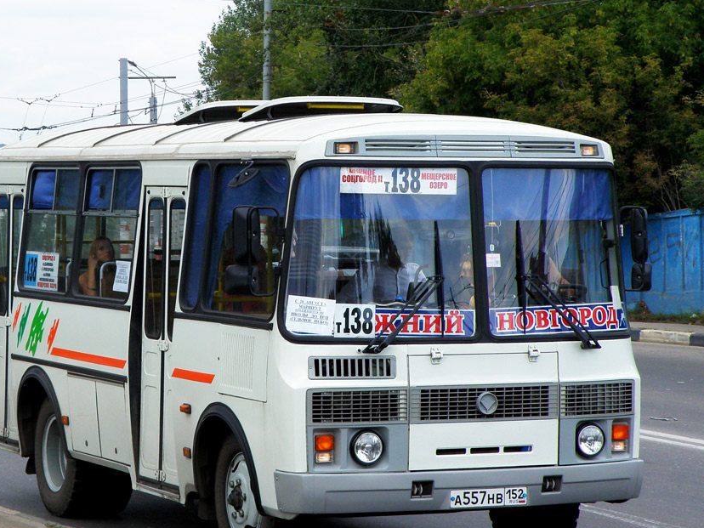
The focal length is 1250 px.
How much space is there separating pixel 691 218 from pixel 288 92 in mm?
21735

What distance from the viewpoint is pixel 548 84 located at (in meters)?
26.3

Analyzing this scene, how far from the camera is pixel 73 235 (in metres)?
8.49

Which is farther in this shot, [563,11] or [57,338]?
[563,11]

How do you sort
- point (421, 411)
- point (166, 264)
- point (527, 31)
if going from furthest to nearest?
point (527, 31)
point (166, 264)
point (421, 411)

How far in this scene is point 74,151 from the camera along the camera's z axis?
28.2 ft

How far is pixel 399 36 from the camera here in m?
37.9

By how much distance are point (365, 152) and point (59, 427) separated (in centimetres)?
337

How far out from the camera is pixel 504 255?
6.48 metres

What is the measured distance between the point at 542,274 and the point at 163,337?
224 centimetres

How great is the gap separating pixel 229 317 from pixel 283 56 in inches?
1551

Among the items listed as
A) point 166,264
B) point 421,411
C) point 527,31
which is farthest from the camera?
point 527,31

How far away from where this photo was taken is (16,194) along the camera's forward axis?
30.6 feet

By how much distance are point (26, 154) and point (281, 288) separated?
3706 millimetres

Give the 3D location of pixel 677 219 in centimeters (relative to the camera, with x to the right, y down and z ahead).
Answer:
(663, -90, 2559)

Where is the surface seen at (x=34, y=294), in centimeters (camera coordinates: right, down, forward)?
(-226, 22, 890)

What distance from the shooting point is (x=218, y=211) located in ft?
22.8

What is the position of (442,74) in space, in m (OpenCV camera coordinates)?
(2.06, -4.31, 28.46)

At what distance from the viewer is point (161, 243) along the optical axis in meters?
7.42

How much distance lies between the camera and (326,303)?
20.3 feet

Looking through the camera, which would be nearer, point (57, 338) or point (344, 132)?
point (344, 132)

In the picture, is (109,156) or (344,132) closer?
(344,132)

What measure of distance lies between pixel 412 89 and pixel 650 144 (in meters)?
6.40
